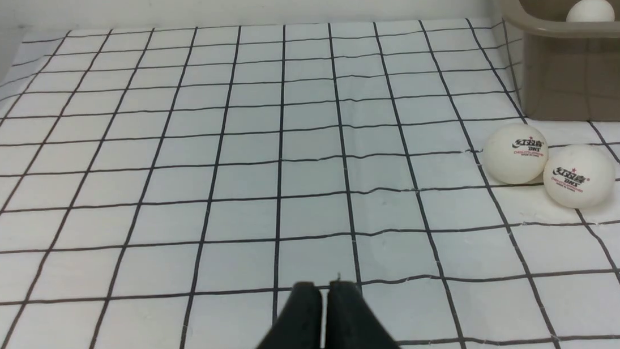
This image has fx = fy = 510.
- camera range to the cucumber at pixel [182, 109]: Cucumber not visible.
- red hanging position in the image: Not in frame.
